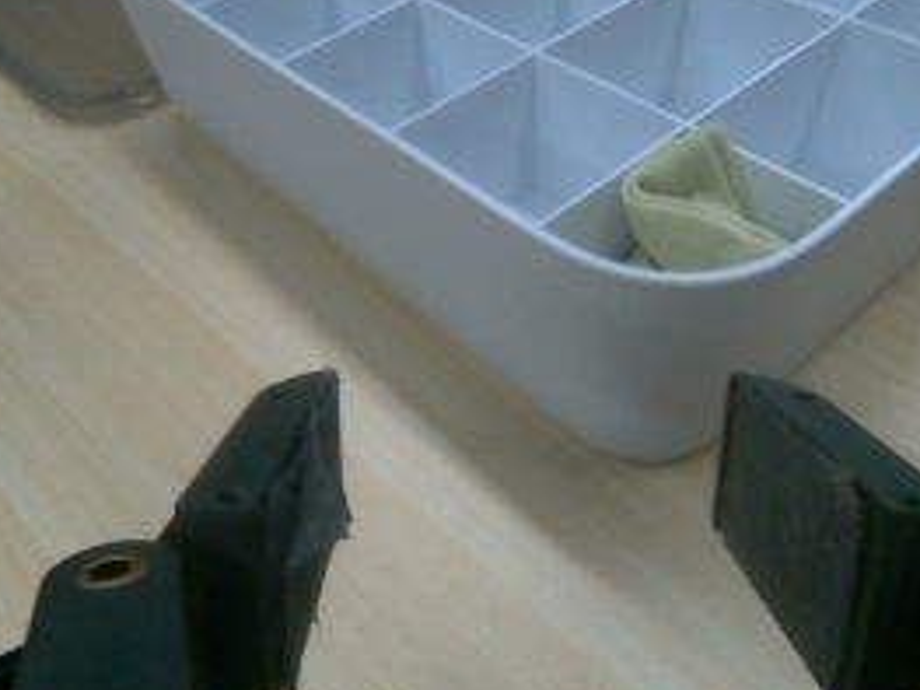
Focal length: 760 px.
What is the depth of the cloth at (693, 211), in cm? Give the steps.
True size ≈ 3.4 cm
Opposite edges: (634, 246), (743, 183)
Size in the image = √((743 − 634)² + (246 − 183)²) = 126 px
Distance = focal length × true size / size in the image = 760 × 3.4 / 126 = 20.5 cm
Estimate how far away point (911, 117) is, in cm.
24.0
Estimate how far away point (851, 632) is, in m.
0.073
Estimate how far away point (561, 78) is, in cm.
23.9
